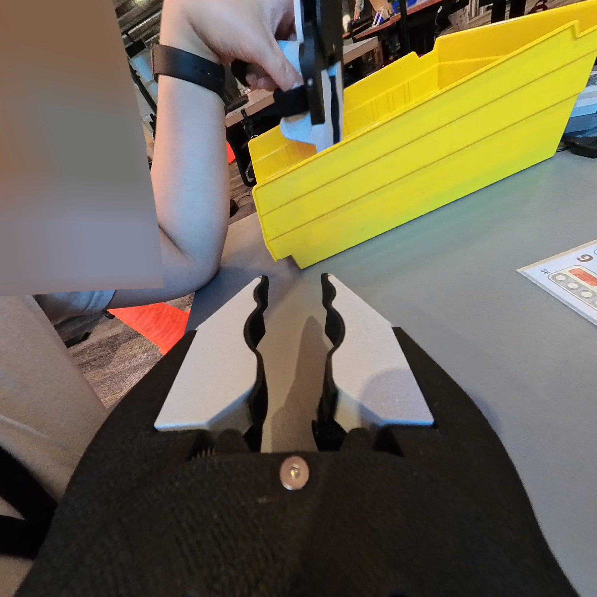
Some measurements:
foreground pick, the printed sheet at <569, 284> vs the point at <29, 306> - the printed sheet at <569, 284>
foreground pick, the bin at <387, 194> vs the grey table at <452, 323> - the grey table
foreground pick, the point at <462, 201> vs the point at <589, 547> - the point at <589, 547>
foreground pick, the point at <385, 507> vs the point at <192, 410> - the point at <385, 507>
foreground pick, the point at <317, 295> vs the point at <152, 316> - the point at <317, 295>
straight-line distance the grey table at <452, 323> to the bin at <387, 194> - 12.9 centimeters
